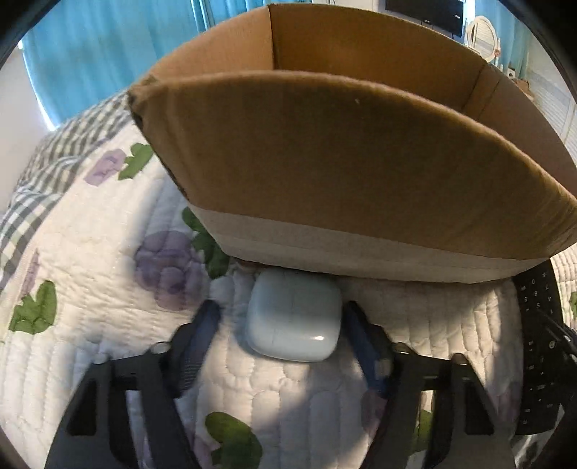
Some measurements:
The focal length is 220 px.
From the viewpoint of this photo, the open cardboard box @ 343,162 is 4 centimeters away.
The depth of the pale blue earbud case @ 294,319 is 10 centimeters.
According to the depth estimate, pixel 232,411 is 9 centimeters from the camera.
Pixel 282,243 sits 8 centimeters from the camera.
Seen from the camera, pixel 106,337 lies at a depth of 9 centimeters.
